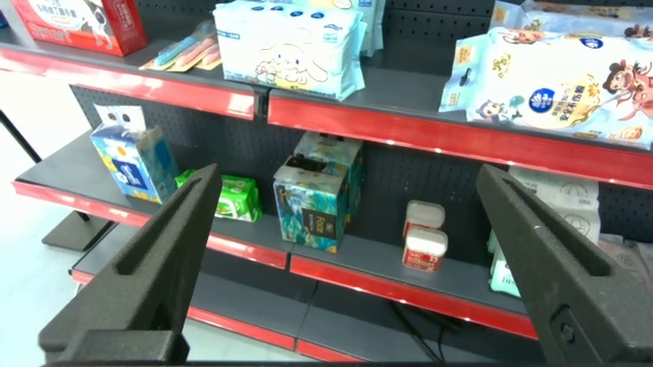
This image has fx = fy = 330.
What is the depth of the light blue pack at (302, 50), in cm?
47.9
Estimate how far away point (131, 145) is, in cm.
72.7
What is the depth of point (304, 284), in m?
1.07
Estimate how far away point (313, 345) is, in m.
0.95
